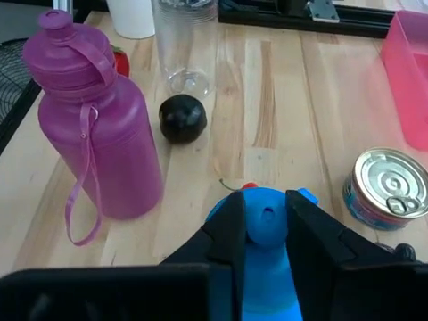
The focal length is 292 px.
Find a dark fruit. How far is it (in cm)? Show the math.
Position in the image: (183, 117)
Endpoints: (177, 94), (187, 142)
Apparent span = √((187 - 177)² + (142 - 94)²) = 49 px
Actual span ≈ 5.6 cm
Distance from the camera = focal length × actual span / apparent span = 292 × 5.6 / 49 = 33.4 cm
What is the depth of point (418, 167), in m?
0.314
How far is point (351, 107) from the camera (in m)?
0.426
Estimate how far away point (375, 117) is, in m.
0.419
